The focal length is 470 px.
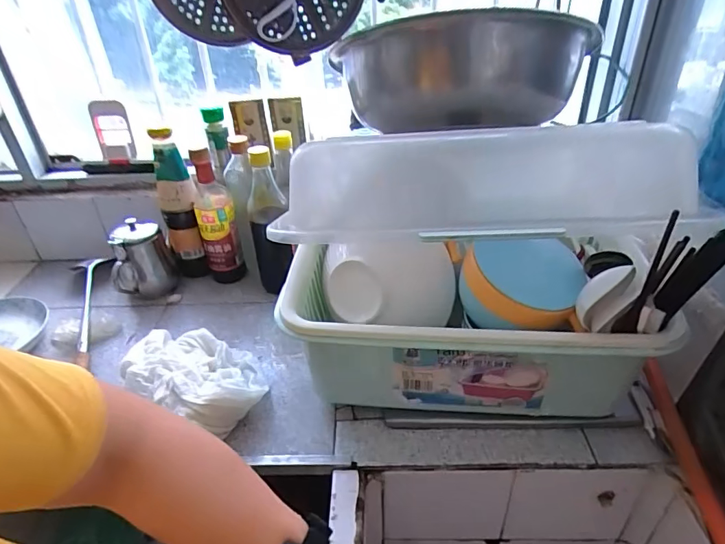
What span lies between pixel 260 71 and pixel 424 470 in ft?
2.163

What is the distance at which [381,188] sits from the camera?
488mm

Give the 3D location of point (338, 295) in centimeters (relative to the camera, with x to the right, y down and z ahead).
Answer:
(-2.9, 2.9, 57.9)

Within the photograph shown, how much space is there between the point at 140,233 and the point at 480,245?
0.557 meters

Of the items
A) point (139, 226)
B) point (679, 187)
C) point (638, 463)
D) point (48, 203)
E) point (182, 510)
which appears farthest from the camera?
point (48, 203)

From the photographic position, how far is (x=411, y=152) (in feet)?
1.476

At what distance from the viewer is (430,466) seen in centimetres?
53.8

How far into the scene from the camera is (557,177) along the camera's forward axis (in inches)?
18.14

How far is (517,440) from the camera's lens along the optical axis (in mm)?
553

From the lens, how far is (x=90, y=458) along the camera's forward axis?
0.895 ft

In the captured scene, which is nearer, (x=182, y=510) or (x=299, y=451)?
(x=182, y=510)

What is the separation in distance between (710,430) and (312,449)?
421 millimetres

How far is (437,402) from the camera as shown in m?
0.551

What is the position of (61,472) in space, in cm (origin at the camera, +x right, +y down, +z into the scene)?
(-16.5, 10.9, 25.6)

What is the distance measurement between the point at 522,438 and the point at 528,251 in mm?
223

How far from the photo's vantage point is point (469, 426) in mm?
566

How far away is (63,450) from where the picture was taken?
25.9 centimetres

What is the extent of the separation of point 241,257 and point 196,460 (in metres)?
0.542

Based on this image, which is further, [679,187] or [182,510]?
[679,187]

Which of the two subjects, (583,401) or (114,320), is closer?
(583,401)

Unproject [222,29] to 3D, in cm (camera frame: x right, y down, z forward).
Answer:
(-21.2, -36.9, 71.1)

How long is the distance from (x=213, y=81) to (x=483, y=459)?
762 millimetres

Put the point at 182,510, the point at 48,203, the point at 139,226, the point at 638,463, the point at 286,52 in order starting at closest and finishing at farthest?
the point at 182,510 → the point at 638,463 → the point at 286,52 → the point at 139,226 → the point at 48,203
